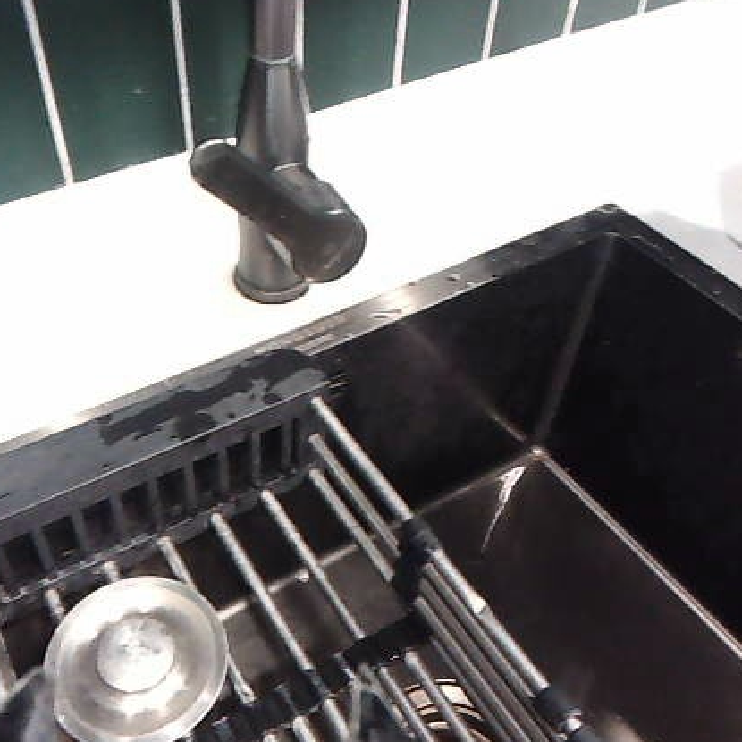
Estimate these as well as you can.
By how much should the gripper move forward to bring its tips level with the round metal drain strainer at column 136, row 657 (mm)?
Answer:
Around 203 millimeters
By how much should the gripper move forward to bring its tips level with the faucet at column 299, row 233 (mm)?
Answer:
Around 300 millimeters
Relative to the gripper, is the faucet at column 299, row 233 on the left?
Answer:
No
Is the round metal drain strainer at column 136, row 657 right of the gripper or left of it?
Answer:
Left
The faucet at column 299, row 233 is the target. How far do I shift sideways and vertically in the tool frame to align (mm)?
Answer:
15 millimeters to the right, then 45 millimeters down
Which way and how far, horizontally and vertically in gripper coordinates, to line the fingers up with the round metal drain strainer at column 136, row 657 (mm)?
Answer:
60 millimeters to the left, then 218 millimeters down
